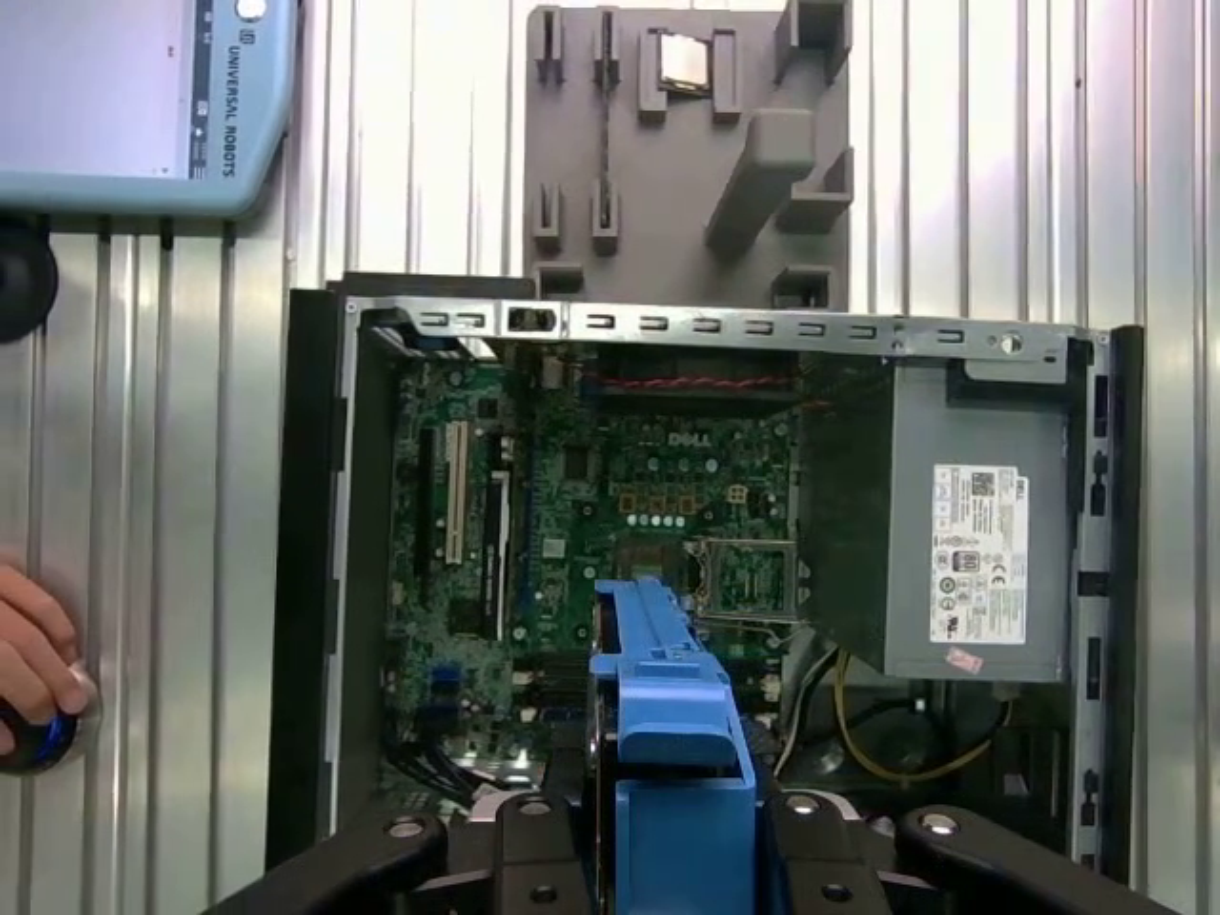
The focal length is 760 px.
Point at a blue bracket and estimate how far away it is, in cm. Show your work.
Pixel: (683, 820)
Opposite edges: (619, 753), (744, 740)
Apparent span = √((744 − 619)² + (753 − 740)²) = 126 px
Real span ≈ 2.0 cm
Depth = focal length × real span / apparent span = 760 × 2.0 / 126 = 12.1 cm
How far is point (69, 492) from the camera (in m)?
0.480
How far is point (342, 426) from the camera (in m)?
0.313
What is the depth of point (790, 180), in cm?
36.3
